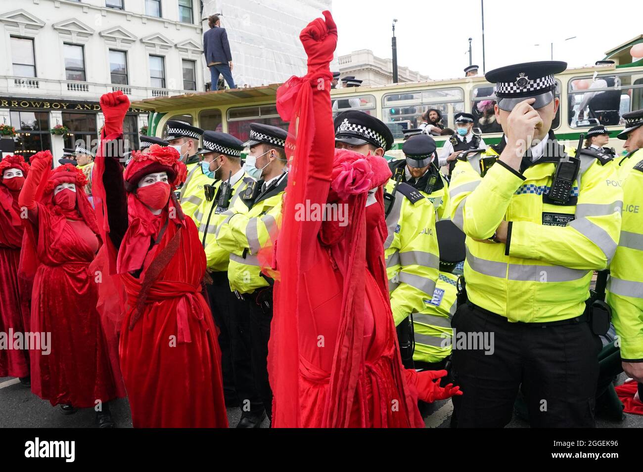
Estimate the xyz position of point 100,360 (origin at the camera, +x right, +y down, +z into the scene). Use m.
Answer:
(-1.93, 1.08, 4.14)

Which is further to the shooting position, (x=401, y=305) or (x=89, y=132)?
(x=89, y=132)

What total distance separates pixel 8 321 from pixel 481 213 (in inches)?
210

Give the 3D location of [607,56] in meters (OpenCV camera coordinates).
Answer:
(5.97, -3.76, 9.93)

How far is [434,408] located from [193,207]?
3.06m

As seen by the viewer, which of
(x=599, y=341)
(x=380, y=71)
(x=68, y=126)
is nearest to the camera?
(x=599, y=341)

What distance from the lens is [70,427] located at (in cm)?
405

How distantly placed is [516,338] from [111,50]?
93.8ft

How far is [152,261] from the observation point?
305cm

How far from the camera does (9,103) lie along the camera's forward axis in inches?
855

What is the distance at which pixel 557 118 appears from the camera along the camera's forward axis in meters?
9.48

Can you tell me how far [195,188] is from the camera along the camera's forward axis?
5078 mm

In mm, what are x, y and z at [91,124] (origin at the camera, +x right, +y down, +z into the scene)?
(-11982, -5817, 24719)

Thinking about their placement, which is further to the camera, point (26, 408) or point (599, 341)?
point (26, 408)

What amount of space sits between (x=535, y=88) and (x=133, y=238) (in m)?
2.47

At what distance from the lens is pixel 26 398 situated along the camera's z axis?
4.76 metres

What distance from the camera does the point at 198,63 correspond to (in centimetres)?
2930

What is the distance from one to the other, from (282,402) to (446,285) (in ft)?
8.26

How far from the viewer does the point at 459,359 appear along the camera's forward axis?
244cm

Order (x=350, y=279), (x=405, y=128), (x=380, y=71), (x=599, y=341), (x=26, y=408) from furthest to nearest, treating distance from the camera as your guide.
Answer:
(x=380, y=71), (x=405, y=128), (x=26, y=408), (x=599, y=341), (x=350, y=279)

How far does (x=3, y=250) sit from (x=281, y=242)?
4.86 m

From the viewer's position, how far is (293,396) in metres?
1.86
